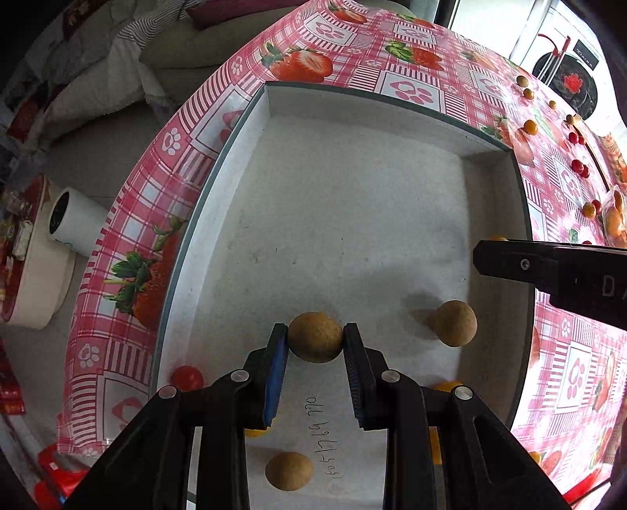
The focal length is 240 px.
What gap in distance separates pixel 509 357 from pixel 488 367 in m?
0.019

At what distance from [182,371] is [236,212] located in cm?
10.7

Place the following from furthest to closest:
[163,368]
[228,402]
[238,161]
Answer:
1. [238,161]
2. [163,368]
3. [228,402]

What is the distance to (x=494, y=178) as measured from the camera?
158 mm

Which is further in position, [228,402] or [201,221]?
[201,221]

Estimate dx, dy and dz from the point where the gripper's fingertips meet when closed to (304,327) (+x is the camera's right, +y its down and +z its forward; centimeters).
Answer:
(-0.5, -0.8, -2.3)

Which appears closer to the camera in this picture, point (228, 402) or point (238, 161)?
point (228, 402)

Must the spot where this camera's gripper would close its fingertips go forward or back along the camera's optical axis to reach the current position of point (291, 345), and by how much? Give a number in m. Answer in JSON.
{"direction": "back", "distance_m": 0.022}

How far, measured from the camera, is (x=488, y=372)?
0.406 feet

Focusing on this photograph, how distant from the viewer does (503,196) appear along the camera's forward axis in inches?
5.77

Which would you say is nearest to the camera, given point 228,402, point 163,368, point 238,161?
point 228,402

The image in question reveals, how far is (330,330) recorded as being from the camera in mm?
108

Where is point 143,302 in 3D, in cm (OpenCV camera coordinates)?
(-11.5, 2.3, 13.0)

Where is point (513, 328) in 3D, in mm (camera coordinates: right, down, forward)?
(130, 40, 116)

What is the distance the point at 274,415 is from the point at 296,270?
0.086 m

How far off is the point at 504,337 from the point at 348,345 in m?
0.116

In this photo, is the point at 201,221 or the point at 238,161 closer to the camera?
the point at 201,221

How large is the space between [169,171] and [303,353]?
14.4 centimetres

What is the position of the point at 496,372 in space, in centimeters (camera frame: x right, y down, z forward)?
(12.2, 7.1, 11.8)

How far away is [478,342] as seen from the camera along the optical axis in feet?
0.425

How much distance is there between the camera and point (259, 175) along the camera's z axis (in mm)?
160

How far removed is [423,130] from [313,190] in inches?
4.09

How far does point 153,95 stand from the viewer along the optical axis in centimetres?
69.4

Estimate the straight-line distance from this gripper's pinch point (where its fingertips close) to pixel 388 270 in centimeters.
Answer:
5.6

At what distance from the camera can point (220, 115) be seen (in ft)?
0.508

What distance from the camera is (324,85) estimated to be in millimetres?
142

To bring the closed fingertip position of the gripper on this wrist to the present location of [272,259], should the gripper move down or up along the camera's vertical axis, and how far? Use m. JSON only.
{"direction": "up", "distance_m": 0.040}
